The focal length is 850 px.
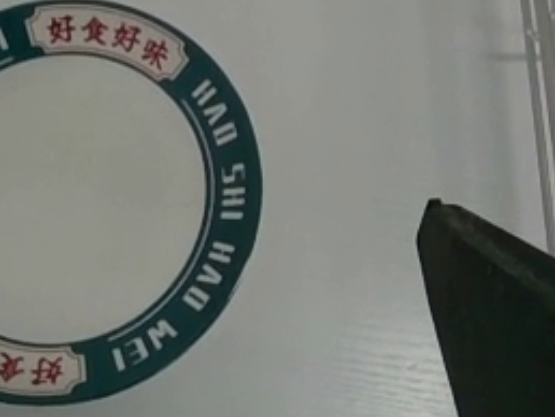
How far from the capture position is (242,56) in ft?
1.296

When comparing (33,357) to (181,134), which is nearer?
(33,357)

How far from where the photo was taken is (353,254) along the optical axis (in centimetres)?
37.4

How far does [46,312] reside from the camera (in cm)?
36.3

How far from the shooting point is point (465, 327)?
13.0 cm

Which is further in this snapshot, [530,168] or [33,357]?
[530,168]

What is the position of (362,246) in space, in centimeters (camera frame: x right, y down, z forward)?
(3.6, 1.5, 37.5)

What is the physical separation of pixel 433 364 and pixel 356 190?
0.080 m

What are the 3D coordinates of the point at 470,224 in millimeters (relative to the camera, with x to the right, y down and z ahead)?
(29, 2, 131)

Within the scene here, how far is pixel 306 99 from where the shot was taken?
391 mm

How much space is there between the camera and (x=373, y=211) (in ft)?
1.244

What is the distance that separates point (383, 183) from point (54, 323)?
0.513 feet

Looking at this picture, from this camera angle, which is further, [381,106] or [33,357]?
[381,106]

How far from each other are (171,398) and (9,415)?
6.8 centimetres

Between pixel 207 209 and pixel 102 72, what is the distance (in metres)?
0.084

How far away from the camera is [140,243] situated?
0.371 meters

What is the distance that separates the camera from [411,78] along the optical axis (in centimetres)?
39.5

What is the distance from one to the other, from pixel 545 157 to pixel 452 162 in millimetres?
41

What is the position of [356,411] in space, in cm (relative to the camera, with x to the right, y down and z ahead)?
(3.1, 8.2, 35.9)

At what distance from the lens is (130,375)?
35.7cm
